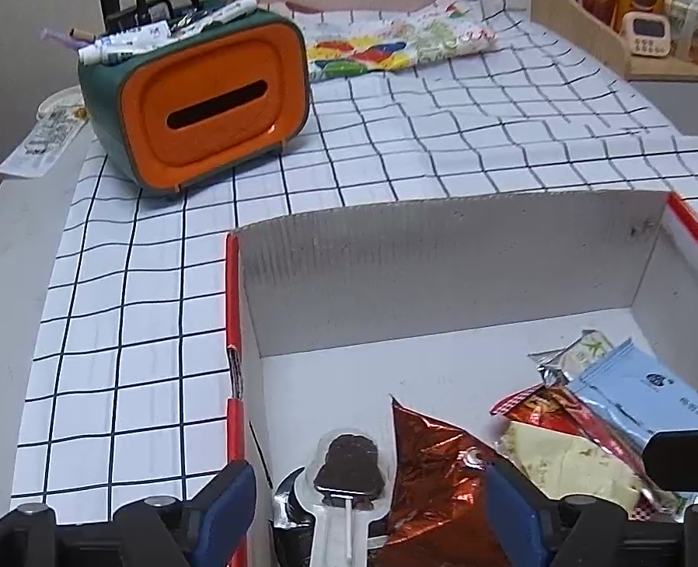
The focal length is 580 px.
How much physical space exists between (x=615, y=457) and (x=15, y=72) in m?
0.974

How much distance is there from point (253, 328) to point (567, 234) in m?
0.206

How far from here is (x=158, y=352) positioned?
39.9cm

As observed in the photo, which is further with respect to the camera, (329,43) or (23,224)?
(329,43)

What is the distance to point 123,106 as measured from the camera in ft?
1.454

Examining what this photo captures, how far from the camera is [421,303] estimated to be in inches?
14.81

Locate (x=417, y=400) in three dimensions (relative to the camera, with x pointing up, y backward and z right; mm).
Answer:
(-73, -360, 43)

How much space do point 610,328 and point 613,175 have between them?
0.723 feet

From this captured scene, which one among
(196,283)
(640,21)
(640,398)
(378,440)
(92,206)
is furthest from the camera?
(640,21)

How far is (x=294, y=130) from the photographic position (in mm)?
568

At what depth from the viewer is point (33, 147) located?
0.647 meters

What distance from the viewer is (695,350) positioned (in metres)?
0.321

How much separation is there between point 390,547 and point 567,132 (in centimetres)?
50.0

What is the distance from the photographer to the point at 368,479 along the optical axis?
0.950 feet

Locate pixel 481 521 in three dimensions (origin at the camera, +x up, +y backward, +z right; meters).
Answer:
(-0.105, -0.239, 0.059)

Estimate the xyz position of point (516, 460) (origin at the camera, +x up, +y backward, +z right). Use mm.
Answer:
(-82, -257, 79)

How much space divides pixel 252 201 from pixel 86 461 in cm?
28.0

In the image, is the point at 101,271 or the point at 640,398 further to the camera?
the point at 101,271

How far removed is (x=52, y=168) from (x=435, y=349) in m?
0.495

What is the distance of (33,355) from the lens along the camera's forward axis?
40.3 centimetres

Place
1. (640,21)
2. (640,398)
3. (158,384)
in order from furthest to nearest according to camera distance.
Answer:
(640,21)
(158,384)
(640,398)

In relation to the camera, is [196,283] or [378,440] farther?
[196,283]

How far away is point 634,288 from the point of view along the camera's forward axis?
15.44 inches
